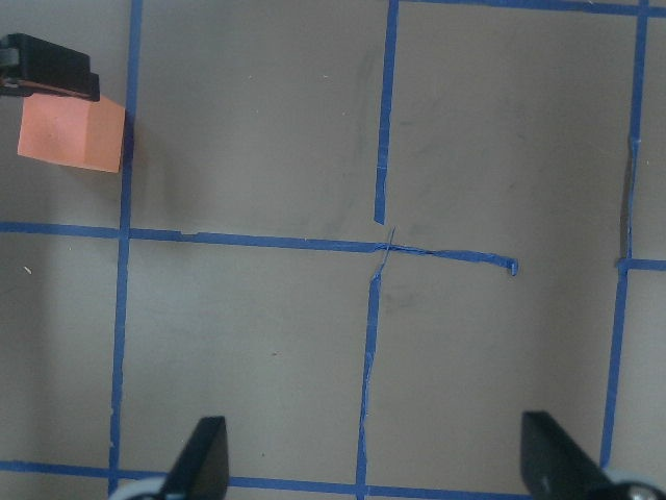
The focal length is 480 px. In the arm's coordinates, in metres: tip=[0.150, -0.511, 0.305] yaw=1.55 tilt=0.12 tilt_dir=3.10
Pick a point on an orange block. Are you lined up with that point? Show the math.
Orange block: pixel (66, 130)
Where the gripper would land: (350, 318)
Gap right in the image ≈ -0.232 m
Gap up in the image ≈ 0.168 m
Image right, in the arm's axes = (cos(yaw), sin(yaw)) = (cos(1.55), sin(1.55)) = (0.021, 1.000)
Image up, in the arm's axes = (-sin(yaw), cos(yaw)) = (-1.000, 0.021)
Move = gap right * image right + gap up * image up = -0.232 * (0.021, 1.000) + 0.168 * (-1.000, 0.021) = (-0.173, -0.228) m
Goal = tip + move = (0.150, -0.511) + (-0.173, -0.228) = (-0.023, -0.739) m
Length of the move = sqrt((-0.173)^2 + (-0.228)^2) = 0.286 m
Lined up (within 0.02 m)? 0.286 >= 0.02, so no
